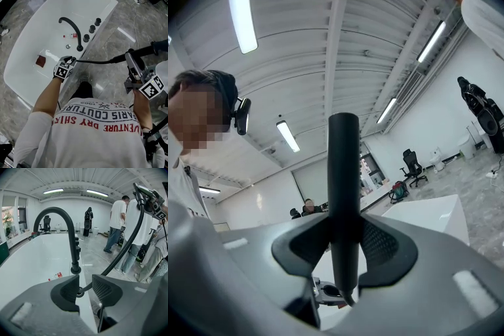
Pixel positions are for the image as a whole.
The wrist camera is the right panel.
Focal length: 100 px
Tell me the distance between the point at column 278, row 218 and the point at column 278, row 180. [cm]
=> 135cm
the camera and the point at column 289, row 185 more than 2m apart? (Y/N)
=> Y
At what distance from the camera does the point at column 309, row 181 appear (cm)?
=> 372cm
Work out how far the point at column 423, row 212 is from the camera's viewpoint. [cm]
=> 67cm
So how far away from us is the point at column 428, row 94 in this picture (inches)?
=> 70in
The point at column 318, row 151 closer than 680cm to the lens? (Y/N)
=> Y
